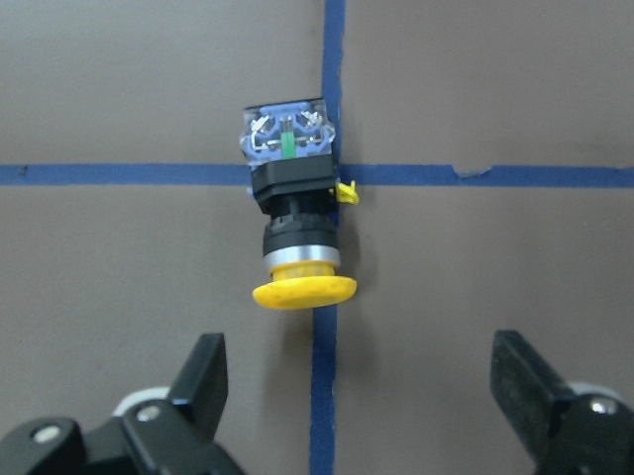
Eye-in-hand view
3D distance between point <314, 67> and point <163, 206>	9.4 cm
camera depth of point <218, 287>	19.4 cm
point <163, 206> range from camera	20.3 cm
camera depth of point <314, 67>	21.7 cm
